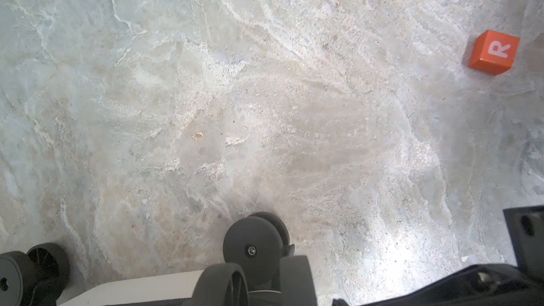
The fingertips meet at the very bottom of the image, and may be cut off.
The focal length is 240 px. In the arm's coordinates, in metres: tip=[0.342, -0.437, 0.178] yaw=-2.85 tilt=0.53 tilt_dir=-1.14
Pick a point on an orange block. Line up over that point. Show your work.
Orange block: at (496, 47)
Spot straight below the gripper: (269, 303)
Error right in the picture ≈ 0.207 m
Error up in the picture ≈ 0.164 m
Picture right, in the arm's axes = (cos(yaw), sin(yaw)) = (cos(-2.85), sin(-2.85)) = (-0.958, -0.287)
Picture up, in the arm's axes = (-sin(yaw), cos(yaw)) = (0.287, -0.958)
Move = error right × picture right + error up × picture up = 0.207 × (-0.958, -0.287) + 0.164 × (0.287, -0.958) = (-0.151, -0.217) m
Target = tip + move = (0.342, -0.437) + (-0.151, -0.217) = (0.191, -0.654) m
Distance to move = √((-0.151)² + (-0.217)²) = 0.264 m
Lined up to begin with (within 0.02 m)? 0.264 ≥ 0.02, so no
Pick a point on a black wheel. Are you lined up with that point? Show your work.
Black wheel: at (10, 278)
Spot straight below the gripper: (269, 303)
Error right in the picture ≈ -0.275 m
Error up in the picture ≈ -0.044 m (as if seen from straight overhead; perspective puts the point's pixel above the landing spot)
Picture right, in the arm's axes = (cos(yaw), sin(yaw)) = (cos(-2.85), sin(-2.85)) = (-0.958, -0.287)
Picture up, in the arm's axes = (-sin(yaw), cos(yaw)) = (0.287, -0.958)
Move = error right × picture right + error up × picture up = -0.275 × (-0.958, -0.287) + (-0.044) × (0.287, -0.958) = (0.251, 0.121) m
Target = tip + move = (0.342, -0.437) + (0.251, 0.121) = (0.593, -0.316) m
Distance to move = √(0.251² + 0.121²) = 0.279 m
Lined up (within 0.02 m)? 0.279 ≥ 0.02, so no
